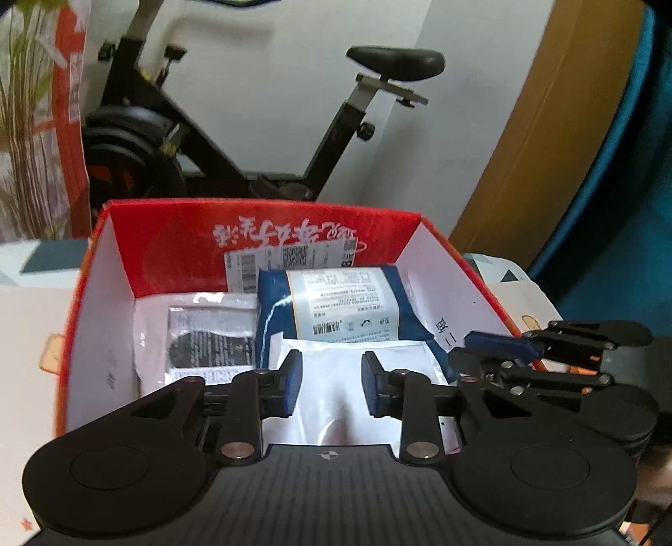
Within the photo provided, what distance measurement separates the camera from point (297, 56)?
0.785 metres

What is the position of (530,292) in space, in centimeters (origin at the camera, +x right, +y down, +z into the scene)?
(39.7, 2.2, 53.1)

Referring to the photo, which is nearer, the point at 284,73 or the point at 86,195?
the point at 86,195

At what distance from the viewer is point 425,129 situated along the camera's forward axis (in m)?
0.820

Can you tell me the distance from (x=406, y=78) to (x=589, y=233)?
62.8cm

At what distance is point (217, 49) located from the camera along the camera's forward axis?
0.703m

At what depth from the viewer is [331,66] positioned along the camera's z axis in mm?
831

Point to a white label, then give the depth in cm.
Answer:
(339, 310), 25.8 cm

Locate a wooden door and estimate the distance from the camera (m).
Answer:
[537, 139], 0.491 m

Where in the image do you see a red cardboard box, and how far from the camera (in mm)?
(261, 218), 252 mm

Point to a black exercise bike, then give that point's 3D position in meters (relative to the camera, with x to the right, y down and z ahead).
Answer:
[201,143], at (-0.314, -0.337, 0.672)

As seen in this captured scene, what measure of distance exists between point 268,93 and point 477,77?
0.619 meters

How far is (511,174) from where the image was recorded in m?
0.547

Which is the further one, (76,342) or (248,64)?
(248,64)

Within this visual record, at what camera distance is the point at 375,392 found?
0.350 ft

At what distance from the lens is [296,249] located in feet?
0.939

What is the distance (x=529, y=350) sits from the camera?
0.549 feet

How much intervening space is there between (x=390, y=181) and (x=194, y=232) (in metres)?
0.888

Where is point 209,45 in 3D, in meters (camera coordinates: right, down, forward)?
(-0.358, -0.702, 0.687)

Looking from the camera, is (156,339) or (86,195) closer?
(156,339)

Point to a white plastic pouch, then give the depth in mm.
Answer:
(336, 378), 222 mm

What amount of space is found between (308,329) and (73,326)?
173mm
